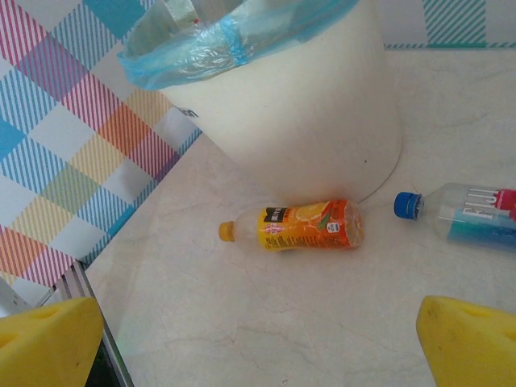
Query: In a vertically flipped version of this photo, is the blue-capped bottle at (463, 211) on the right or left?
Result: right
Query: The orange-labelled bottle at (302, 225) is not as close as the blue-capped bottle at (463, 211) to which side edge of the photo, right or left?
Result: right
